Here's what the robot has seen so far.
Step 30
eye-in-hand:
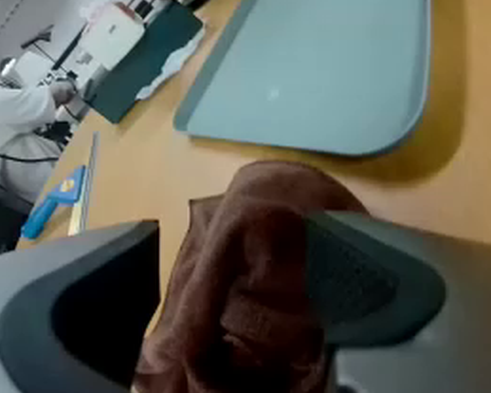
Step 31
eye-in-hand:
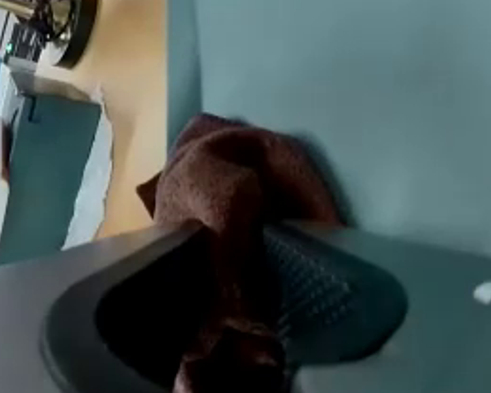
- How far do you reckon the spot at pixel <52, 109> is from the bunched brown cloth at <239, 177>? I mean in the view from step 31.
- 17.9 cm
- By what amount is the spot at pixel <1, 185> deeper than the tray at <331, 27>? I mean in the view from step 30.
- 45.5 cm
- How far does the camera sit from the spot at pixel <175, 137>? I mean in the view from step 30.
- 31.9 cm
